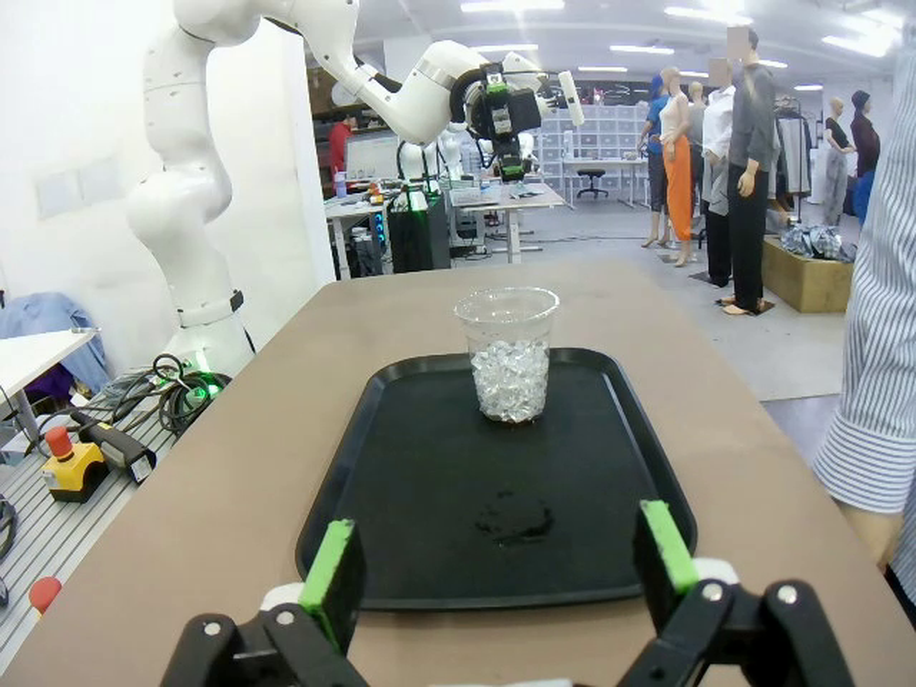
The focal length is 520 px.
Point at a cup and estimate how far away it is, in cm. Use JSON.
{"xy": [517, 322], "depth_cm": 39.8}
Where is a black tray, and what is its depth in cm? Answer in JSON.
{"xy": [478, 514], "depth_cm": 34.5}
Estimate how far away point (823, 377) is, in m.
2.055
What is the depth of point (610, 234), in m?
4.673
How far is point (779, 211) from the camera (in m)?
3.384
